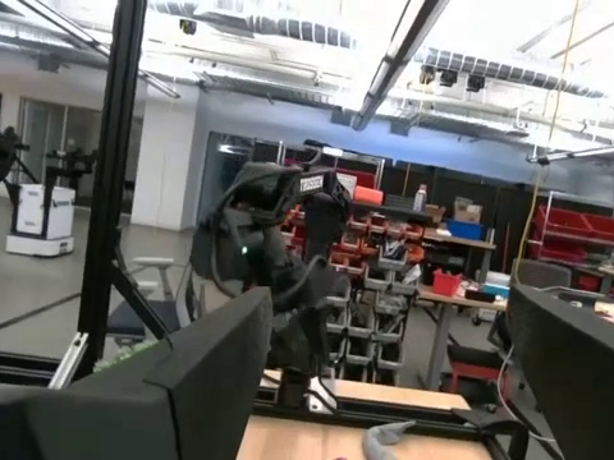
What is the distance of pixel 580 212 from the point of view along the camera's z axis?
14.393ft

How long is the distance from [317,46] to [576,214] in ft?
10.900

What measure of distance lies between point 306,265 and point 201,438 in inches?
17.69

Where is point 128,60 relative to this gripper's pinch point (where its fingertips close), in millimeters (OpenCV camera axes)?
(-310, -295, 597)

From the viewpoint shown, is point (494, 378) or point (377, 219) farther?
point (494, 378)

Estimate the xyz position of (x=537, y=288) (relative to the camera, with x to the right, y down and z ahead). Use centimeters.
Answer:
(155.7, 39.3, 264.1)

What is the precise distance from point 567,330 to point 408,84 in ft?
15.904

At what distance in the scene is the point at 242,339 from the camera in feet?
0.281

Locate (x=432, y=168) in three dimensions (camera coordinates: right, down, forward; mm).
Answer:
(1473, -722, 4708)

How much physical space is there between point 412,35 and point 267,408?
2.450m

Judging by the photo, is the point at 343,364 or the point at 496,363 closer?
the point at 343,364

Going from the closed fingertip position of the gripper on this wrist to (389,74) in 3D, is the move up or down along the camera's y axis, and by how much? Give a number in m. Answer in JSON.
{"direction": "up", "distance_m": 1.284}

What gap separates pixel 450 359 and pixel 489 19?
9.047ft

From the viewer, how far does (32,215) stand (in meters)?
4.460

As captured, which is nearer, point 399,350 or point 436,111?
point 399,350

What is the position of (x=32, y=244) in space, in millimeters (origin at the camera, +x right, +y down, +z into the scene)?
(-2767, 151, 4470)

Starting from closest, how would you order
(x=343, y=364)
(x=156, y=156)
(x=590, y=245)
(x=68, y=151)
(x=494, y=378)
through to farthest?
(x=343, y=364) → (x=494, y=378) → (x=590, y=245) → (x=68, y=151) → (x=156, y=156)

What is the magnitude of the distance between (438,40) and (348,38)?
2.694 feet

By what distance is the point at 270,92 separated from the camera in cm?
503.4

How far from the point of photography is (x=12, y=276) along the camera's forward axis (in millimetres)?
3859

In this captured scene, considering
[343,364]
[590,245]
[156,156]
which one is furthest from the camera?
[156,156]

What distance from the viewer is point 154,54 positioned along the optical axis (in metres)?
4.803

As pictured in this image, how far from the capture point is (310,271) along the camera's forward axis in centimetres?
50.8

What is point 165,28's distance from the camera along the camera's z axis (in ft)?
14.116

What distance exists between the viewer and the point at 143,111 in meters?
5.295

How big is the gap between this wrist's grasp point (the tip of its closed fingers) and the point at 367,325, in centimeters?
229.5

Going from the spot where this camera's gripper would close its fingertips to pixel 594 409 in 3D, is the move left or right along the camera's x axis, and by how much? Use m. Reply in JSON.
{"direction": "right", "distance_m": 0.029}
